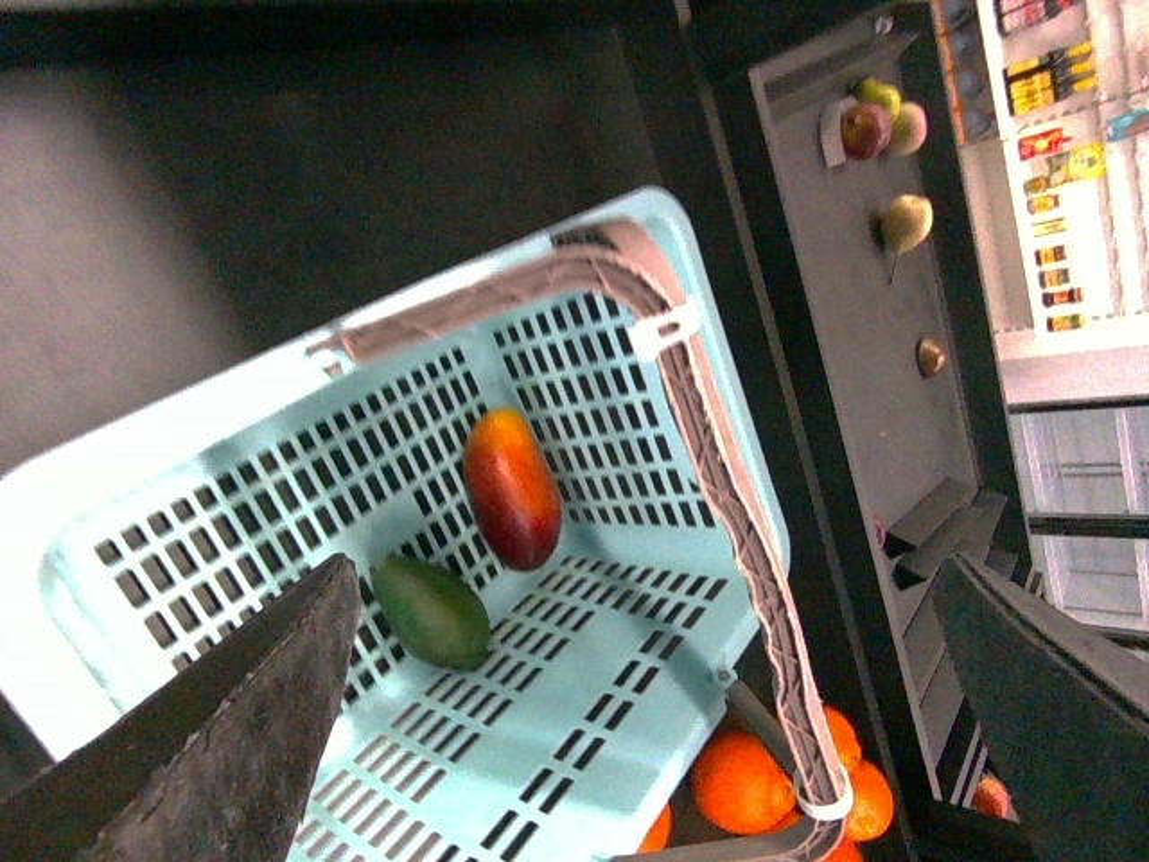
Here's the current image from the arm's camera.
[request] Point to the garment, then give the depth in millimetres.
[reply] Not visible.
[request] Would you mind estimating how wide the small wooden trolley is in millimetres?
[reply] No small wooden trolley in this image.
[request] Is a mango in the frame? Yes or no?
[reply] Yes.
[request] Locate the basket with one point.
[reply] column 591, row 717
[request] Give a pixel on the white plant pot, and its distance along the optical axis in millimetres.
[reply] No white plant pot in this image.
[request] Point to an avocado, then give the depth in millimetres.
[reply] column 431, row 611, 451 millimeters
